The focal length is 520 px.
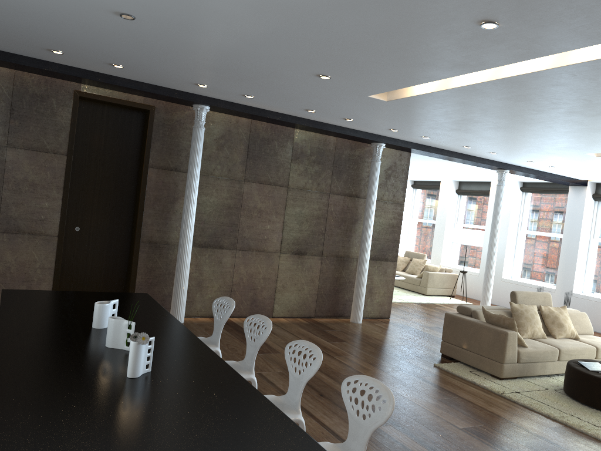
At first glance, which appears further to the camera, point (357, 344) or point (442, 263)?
point (442, 263)

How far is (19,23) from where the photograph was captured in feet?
14.8

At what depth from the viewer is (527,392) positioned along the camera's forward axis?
5653 mm

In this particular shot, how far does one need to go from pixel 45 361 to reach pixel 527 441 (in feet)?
12.3

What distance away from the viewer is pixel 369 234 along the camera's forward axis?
327 inches

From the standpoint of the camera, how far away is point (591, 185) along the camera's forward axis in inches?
426

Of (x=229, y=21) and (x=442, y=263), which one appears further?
(x=442, y=263)

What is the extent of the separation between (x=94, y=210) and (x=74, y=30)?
2.83 m

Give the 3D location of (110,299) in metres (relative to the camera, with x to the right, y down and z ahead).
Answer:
(-1.63, 0.63, 4.45)

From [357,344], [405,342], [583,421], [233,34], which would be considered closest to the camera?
[233,34]

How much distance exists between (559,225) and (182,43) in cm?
994

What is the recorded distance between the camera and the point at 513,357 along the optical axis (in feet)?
19.8

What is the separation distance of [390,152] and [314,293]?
2688mm

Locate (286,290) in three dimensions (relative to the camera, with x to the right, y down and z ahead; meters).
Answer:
(-0.21, 1.00, 8.02)

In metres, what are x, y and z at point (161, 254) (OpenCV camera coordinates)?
(-1.88, 0.39, 7.04)

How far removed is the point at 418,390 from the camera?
533 cm

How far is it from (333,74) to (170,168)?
9.79 ft

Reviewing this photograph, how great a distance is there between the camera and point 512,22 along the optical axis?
3.23 metres

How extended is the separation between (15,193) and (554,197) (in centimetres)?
1072

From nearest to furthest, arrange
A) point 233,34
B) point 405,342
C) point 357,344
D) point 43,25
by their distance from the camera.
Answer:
point 233,34, point 43,25, point 357,344, point 405,342

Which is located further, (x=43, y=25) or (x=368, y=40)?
(x=43, y=25)

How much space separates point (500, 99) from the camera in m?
5.10

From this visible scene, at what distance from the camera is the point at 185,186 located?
7120 millimetres
